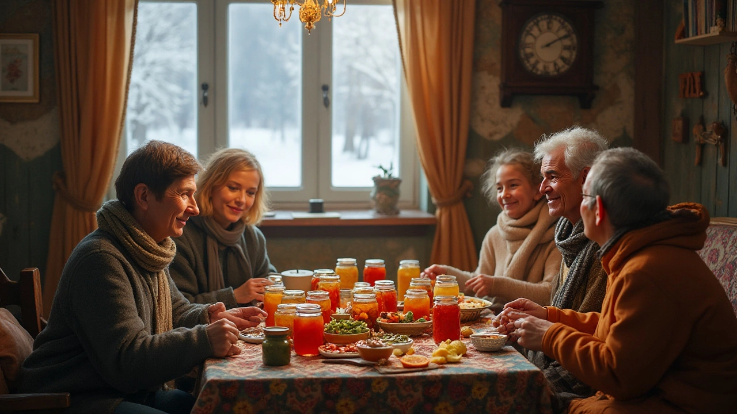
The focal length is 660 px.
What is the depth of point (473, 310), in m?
2.275
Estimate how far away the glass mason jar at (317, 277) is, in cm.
246.3
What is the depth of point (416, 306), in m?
2.174
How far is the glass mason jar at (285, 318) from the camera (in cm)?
198.0
